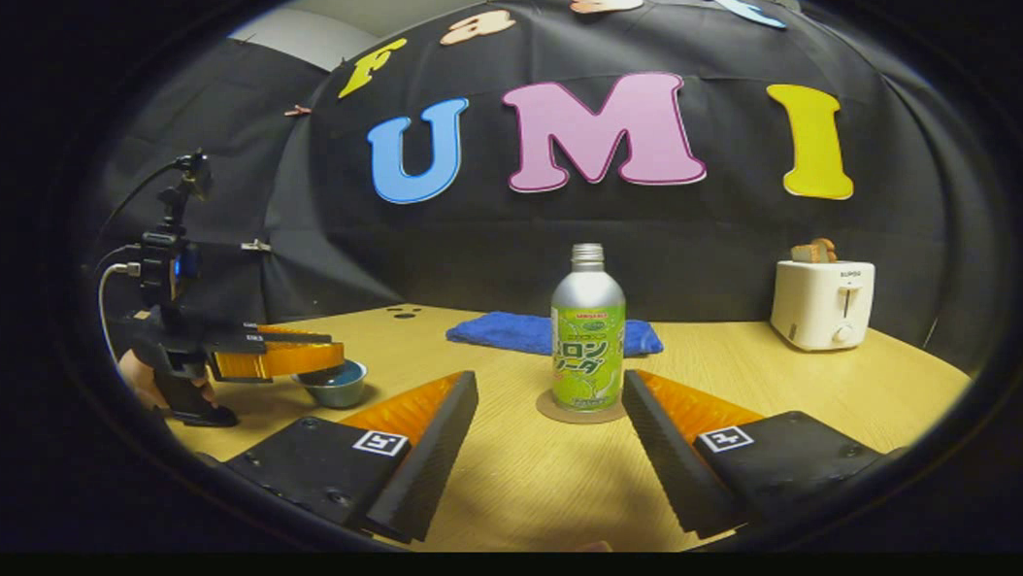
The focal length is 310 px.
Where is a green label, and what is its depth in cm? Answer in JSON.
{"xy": [589, 329], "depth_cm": 25.9}
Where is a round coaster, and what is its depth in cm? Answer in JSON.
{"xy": [572, 417], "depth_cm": 26.6}
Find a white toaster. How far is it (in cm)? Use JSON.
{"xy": [809, 305], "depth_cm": 32.7}
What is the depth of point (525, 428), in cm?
25.2
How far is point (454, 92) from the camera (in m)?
0.589
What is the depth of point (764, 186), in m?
0.447
